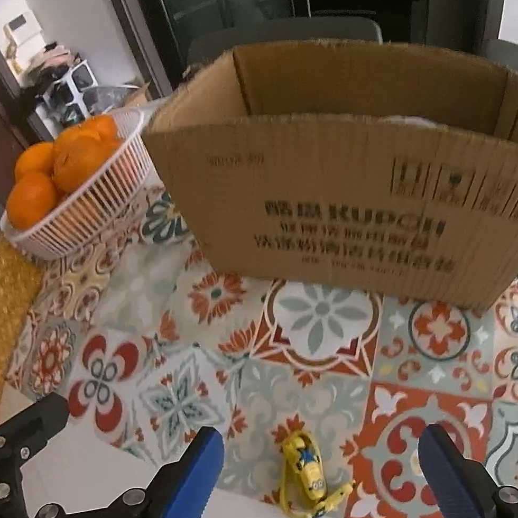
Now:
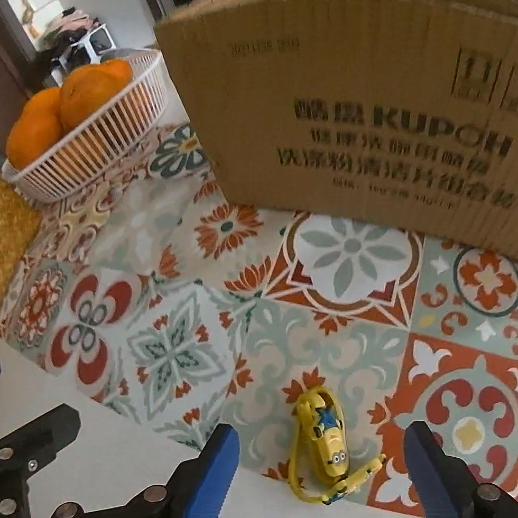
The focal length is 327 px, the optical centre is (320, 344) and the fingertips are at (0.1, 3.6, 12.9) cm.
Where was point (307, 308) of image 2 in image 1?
[287, 365]
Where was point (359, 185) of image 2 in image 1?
[323, 262]
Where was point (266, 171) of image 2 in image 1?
[246, 251]
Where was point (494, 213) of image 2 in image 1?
[439, 276]
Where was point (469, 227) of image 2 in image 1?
[420, 287]
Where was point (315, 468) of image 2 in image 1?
[300, 493]
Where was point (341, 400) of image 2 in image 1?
[318, 439]
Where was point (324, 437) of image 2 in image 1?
[305, 469]
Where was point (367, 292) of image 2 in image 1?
[335, 349]
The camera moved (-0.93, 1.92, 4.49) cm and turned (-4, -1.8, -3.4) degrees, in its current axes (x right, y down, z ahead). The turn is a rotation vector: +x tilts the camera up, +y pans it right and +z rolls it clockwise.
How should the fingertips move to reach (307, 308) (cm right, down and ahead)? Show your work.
Match in image 1: (287, 365)
Lens distortion: small
Corrected for the turn = (287, 365) rotated by (4, 1.8, 3.4) degrees = (297, 340)
Shift in y = 340 - 308 = 32 px
Pixels from centre = 340 - 344 = -4 px
Depth = (focal length * move down - pixels from centre * move ahead) / shift = (327 * 1.92 - (-4) * 4.49) / 32 = (627.84 - (-17.96)) / 32 = 645.8 / 32 = 20.2 cm
Right of the camera = (x - centre x) * depth / focal length = (307 - 320) * 20.2 / 327 = -0.8 cm
Down from the camera = (y - centre y) * depth / focal length = (308 - 344) * 20.2 / 327 = -2.2 cm
Offset = (right, down, depth) - fingertips = (-0.8, -2.2, 20.2) - (0.1, 3.6, 12.9) = (-0.9, -5.8, 7.3) cm
Would the fingertips close on that exact spot? no
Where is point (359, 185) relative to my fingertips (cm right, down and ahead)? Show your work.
Match in image 1: (323, 262)
Lens distortion: too large to triangulate
Depth ~ 17.1 cm
Right of the camera ~ 2.3 cm
Down from the camera ~ -9.1 cm
Offset = (right, down, depth) - fingertips = (2.3, -9.1, 17.1) - (0.1, 3.6, 12.9) = (2.2, -12.7, 4.2) cm
Would the fingertips close on that exact spot? no
